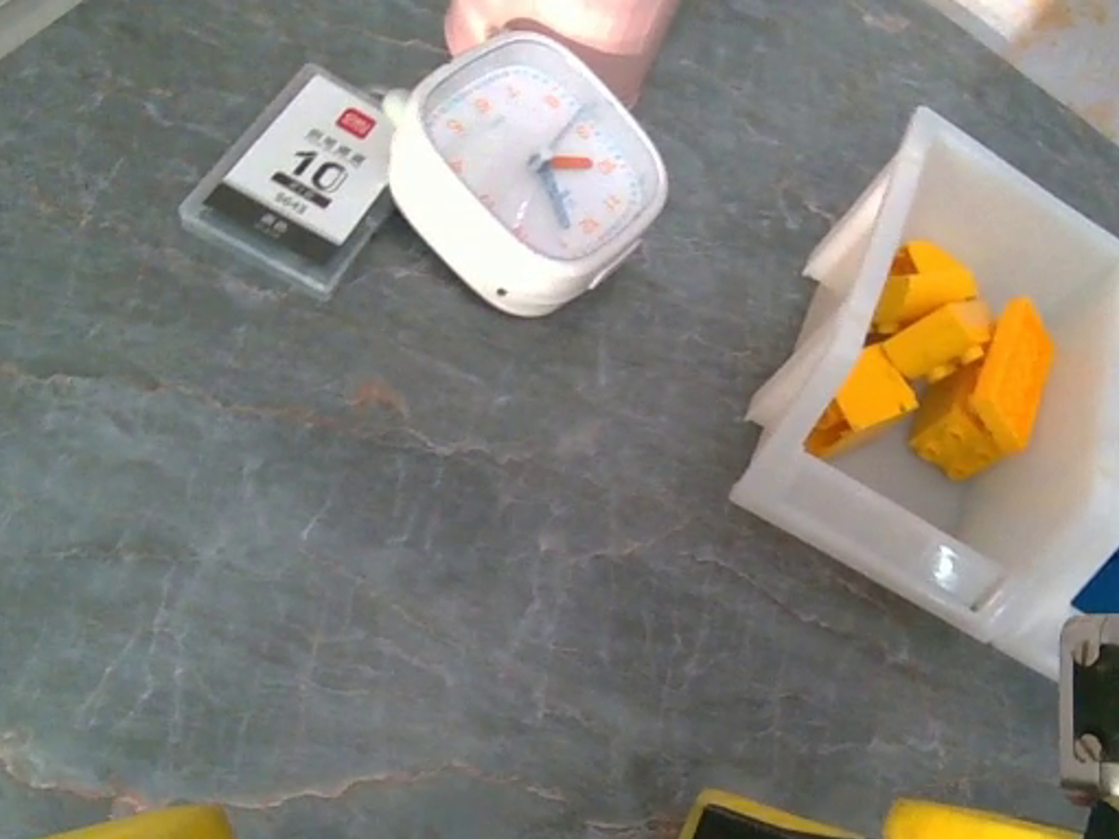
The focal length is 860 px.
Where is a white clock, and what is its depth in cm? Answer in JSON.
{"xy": [526, 174], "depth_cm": 32.1}
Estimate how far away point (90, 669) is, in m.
0.25
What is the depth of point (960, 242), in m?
0.39
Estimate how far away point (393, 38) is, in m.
0.37
